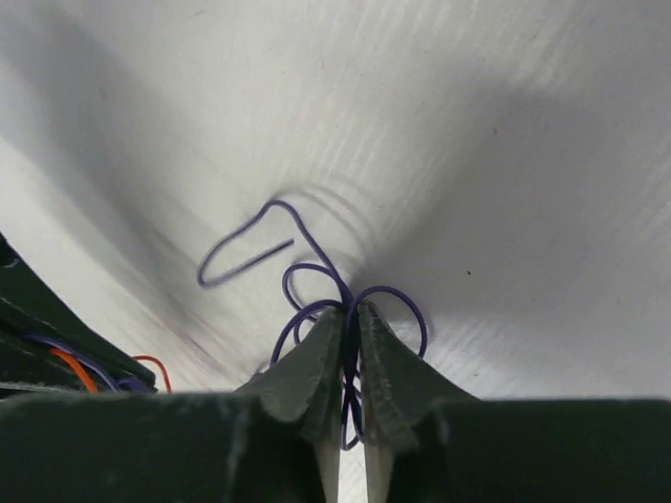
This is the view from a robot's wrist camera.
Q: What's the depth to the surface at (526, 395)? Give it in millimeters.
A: 135 mm
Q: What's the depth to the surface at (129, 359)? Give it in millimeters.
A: 175 mm
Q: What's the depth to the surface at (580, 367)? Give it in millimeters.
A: 123 mm
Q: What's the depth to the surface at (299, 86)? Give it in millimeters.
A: 129 mm
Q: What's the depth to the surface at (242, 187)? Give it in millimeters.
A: 156 mm
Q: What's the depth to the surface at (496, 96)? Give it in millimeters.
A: 104 mm
